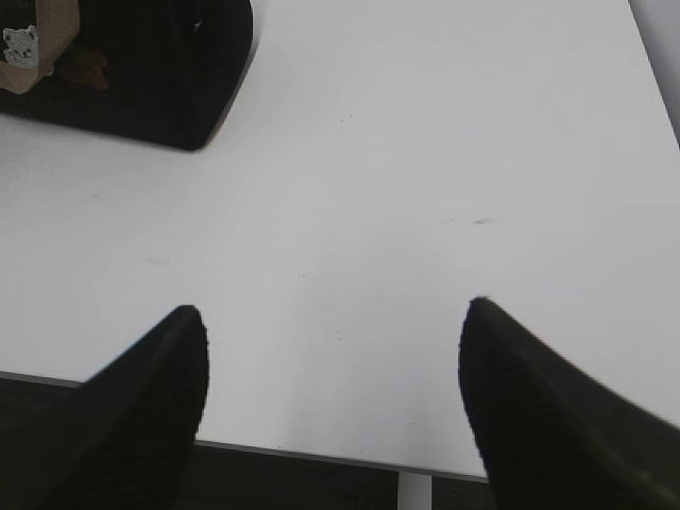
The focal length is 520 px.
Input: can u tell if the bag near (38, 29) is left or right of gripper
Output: Left!
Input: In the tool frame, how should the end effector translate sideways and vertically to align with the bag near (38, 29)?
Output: 20 centimetres to the left, 5 centimetres up.
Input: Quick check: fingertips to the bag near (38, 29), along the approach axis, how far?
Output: 29 centimetres.
